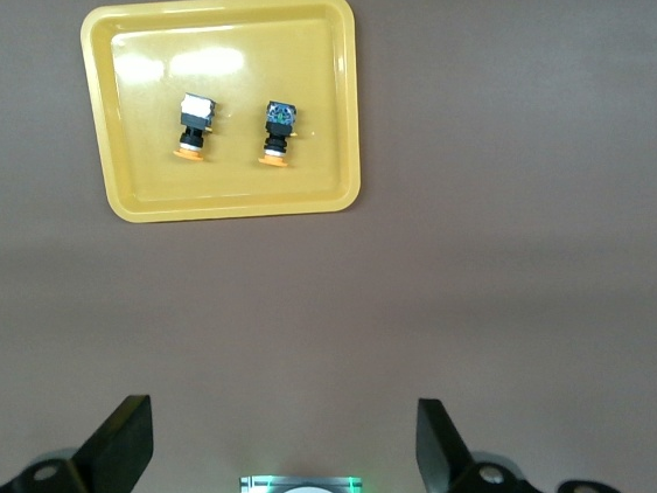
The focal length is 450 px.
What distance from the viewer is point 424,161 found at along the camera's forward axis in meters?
0.60

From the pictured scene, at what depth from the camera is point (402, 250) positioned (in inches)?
25.00

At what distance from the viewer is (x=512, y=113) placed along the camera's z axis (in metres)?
0.59

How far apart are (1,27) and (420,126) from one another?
553 millimetres

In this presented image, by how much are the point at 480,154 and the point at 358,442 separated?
469mm

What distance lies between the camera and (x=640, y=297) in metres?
0.65

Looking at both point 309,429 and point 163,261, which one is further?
point 309,429

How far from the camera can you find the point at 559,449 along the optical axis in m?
0.72

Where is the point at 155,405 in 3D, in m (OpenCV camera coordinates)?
(-0.269, 0.248, 0.696)

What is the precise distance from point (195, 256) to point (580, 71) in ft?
1.86

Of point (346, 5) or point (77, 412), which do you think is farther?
point (77, 412)

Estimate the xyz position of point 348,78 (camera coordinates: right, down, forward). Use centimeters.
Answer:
(2.4, -20.8, 55.9)

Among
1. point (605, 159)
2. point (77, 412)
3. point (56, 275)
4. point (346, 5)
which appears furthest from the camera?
point (77, 412)

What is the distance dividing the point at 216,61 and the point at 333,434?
0.57 metres

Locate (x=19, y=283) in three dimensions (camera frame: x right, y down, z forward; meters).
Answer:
(-0.453, 0.054, 0.646)

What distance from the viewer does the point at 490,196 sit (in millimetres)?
616

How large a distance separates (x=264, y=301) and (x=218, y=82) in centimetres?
30.6

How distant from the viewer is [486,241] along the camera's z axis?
2.073 feet

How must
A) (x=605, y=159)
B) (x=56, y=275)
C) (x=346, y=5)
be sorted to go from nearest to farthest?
(x=346, y=5) < (x=605, y=159) < (x=56, y=275)

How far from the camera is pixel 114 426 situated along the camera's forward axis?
0.13m

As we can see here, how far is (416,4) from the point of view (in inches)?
21.93

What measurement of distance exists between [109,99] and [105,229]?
177mm

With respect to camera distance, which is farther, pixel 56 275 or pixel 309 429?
pixel 309 429
